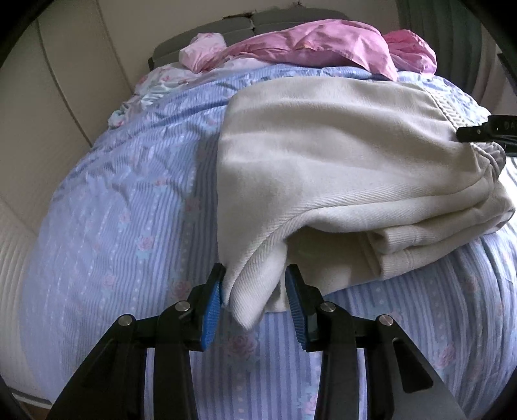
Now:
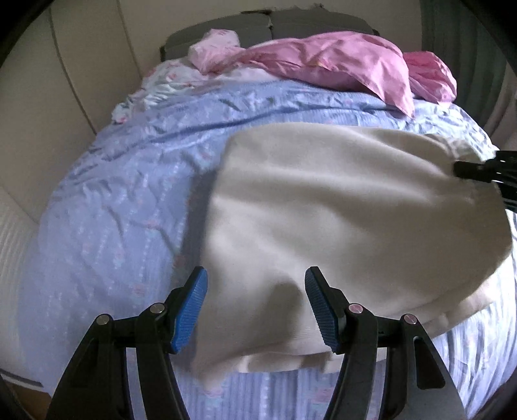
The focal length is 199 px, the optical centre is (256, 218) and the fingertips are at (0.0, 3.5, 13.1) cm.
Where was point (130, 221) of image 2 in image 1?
[136, 186]
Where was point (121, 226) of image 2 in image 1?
[126, 194]
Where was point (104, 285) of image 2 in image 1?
[107, 252]
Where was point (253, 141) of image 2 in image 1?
[252, 91]
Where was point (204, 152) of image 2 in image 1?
[209, 120]
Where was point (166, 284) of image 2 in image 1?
[178, 230]
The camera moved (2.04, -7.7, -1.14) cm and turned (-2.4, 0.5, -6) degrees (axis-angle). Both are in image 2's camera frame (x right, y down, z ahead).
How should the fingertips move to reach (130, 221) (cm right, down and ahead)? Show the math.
Match in image 1: (136, 186)
Lens distortion: too large to triangulate
Depth by eye ≈ 25.3 cm
Right of the camera ≈ -18.7 cm
Down from the camera ≈ 0.4 cm
Offset = (right, down, depth) - fingertips = (-18.7, 0.4, 25.3) - (0.0, 3.5, 13.1) = (-18.7, -3.1, 12.2) cm
Is that point where the fingertips would close? no
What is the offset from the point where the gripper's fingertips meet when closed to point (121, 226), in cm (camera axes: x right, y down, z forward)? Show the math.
Match in image 1: (126, 194)
Lens distortion: too large to triangulate
Depth by eye ≈ 25.1 cm
Right of the camera ≈ -20.5 cm
Down from the camera ≈ 1.2 cm
Offset = (right, down, depth) - fingertips = (-20.5, 1.2, 25.1) - (0.0, 3.5, 13.1) = (-20.5, -2.3, 12.0) cm
Is that point where the fingertips would close? no
